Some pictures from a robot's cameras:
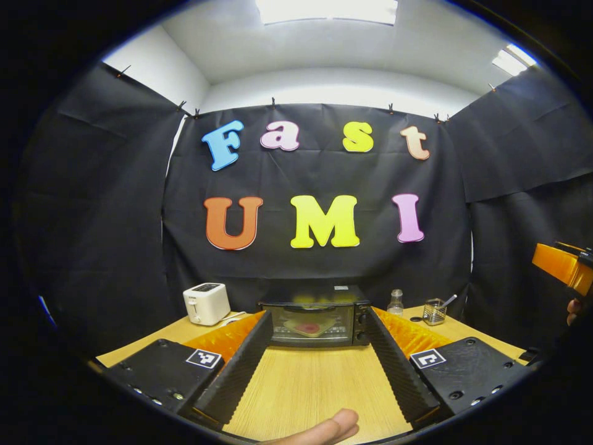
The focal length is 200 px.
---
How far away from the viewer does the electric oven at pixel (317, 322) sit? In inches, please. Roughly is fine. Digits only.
19
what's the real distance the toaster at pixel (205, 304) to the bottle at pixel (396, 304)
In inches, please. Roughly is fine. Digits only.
26
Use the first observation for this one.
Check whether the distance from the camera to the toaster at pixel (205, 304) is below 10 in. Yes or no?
no
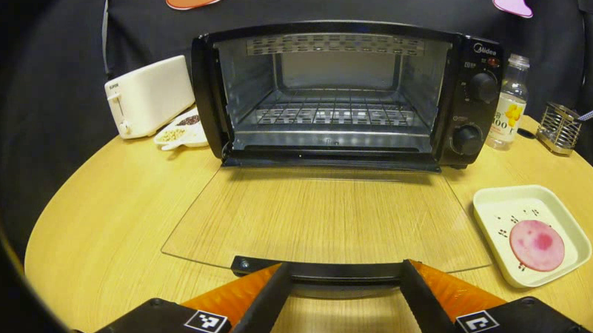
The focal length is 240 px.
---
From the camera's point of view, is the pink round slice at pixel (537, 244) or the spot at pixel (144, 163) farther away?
spot at pixel (144, 163)
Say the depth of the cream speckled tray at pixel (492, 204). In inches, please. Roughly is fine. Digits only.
7
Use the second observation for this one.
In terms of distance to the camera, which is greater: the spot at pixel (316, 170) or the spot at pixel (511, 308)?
spot at pixel (316, 170)
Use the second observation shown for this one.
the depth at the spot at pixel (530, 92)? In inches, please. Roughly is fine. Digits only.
17
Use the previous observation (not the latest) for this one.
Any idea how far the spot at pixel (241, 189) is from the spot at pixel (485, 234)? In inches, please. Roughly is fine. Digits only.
53
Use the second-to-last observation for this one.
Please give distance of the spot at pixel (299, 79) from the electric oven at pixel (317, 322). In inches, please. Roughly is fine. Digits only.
68
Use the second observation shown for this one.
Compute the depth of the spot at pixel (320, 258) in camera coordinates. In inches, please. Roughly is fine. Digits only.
7
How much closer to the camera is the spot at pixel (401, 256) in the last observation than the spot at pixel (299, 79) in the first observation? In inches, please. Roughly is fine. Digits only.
39
